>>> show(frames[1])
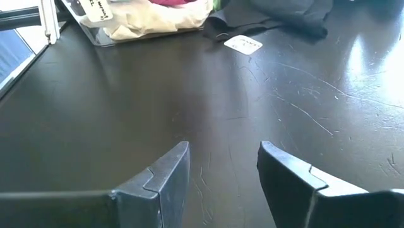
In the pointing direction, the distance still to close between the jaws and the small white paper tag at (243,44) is 9.0 inches.
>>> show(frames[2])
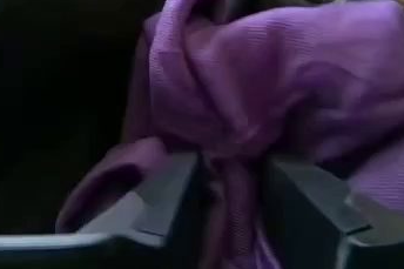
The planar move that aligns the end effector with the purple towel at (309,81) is 0.7 inches to the right and 1.0 inches up.
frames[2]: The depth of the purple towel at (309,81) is 3.7 inches.
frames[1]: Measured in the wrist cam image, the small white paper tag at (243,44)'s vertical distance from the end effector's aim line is 1.8 inches up.
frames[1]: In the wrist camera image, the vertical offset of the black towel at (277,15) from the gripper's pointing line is 3.5 inches up.
